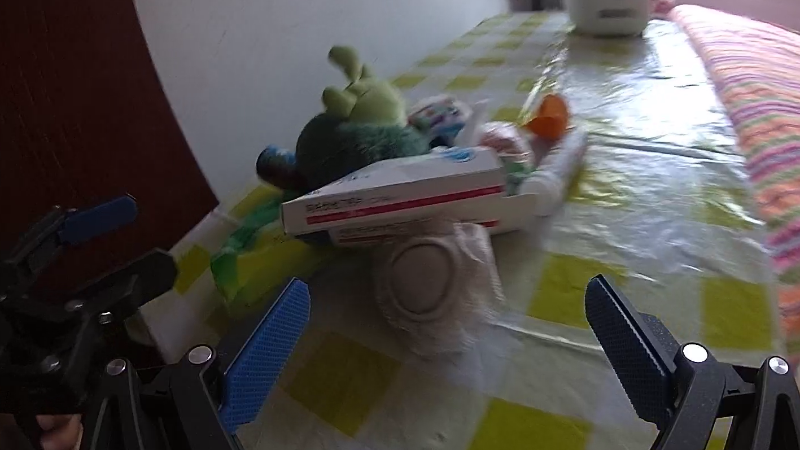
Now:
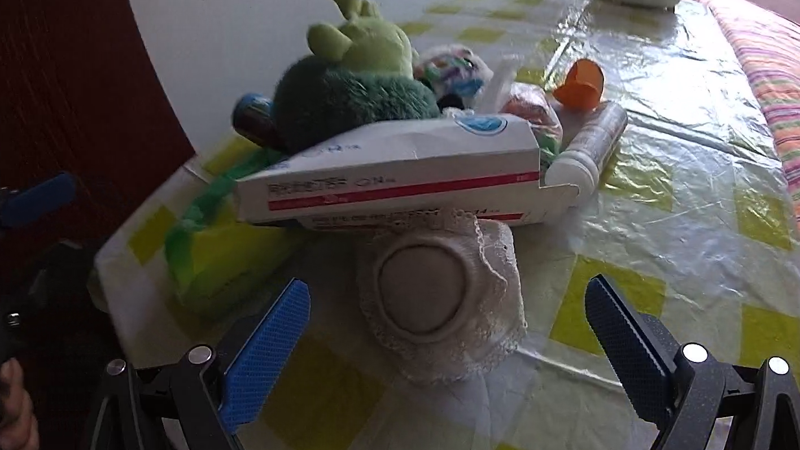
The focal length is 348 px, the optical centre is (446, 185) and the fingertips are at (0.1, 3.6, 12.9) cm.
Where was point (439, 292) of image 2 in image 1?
[434, 278]
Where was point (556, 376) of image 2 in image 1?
[535, 343]
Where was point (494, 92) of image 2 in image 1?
[470, 132]
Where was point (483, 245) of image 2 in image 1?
[464, 239]
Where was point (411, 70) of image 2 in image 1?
[405, 119]
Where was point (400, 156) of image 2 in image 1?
[399, 180]
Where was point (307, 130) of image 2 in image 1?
[326, 171]
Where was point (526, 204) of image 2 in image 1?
[498, 212]
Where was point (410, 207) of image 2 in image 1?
[410, 217]
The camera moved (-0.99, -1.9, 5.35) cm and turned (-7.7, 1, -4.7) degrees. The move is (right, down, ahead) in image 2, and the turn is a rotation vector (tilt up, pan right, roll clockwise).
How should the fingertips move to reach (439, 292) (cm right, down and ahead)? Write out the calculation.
Match in image 1: (434, 278)
Lens distortion: small
With the camera's turn undone = (434, 278) rotated by (7.7, -1, 4.7) degrees = (423, 228)
Disparity in y = 228 − 292 = -64 px
Pixels from centre = 228 − 185 = 43 px
Depth = (focal length × move down − pixels from centre × move ahead) ÷ disparity = (348 × (-1.9) − 43 × 5.35) ÷ (-64) = (-661.2 − 230.05) ÷ (-64) = -891.25 ÷ (-64) = 13.9 cm
Right of the camera = (x − centre x) × depth ÷ focal length = (439 − 446) × 13.9 ÷ 348 = -0.3 cm
Down from the camera = (y − centre y) × depth ÷ focal length = (292 − 185) × 13.9 ÷ 348 = 4.3 cm
From the fingertips = (right, down, depth) − fingertips = (-0.3, 4.3, 13.9) − (0.1, 3.6, 12.9) = (-0.4, 0.7, 1.0) cm
Between the fingers? maybe
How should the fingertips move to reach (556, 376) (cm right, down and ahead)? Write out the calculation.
Match in image 1: (535, 343)
Lens distortion: too large to triangulate
Depth by eye ≈ 13.8 cm
Right of the camera ≈ 5.1 cm
Down from the camera ≈ 8.8 cm
From the fingertips = (right, down, depth) − fingertips = (5.1, 8.8, 13.8) − (0.1, 3.6, 12.9) = (5.0, 5.2, 0.9) cm
Between the fingers? no
